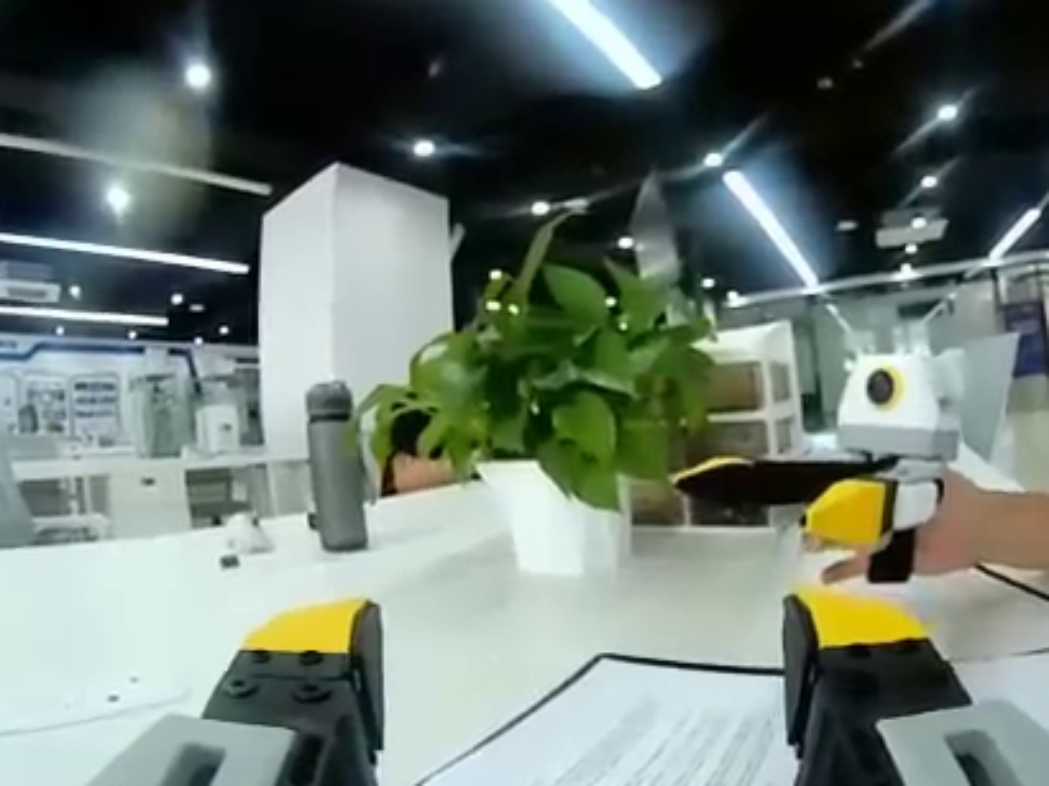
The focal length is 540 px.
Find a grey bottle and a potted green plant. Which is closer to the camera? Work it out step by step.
Grey bottle: at (336, 464), depth ≈ 66.4 cm
Potted green plant: at (564, 390), depth ≈ 47.1 cm
Comparison: 47.1 < 66.4
Closer to the camera: potted green plant
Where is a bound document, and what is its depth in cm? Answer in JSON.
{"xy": [635, 774], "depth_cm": 19.0}
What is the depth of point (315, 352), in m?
3.111
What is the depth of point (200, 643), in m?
0.315
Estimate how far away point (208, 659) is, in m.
0.291
